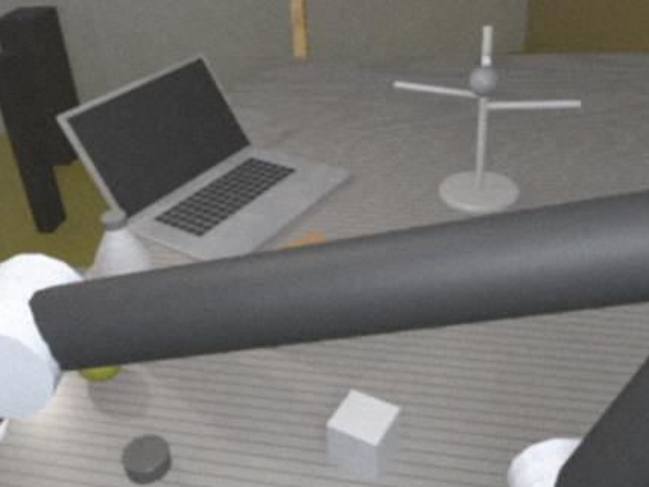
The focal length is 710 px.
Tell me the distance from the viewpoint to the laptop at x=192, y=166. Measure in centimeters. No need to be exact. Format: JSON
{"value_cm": 129}
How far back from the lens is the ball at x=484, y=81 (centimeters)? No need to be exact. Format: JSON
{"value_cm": 93}
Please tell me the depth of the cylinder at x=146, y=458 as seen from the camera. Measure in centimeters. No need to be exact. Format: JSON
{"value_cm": 76}
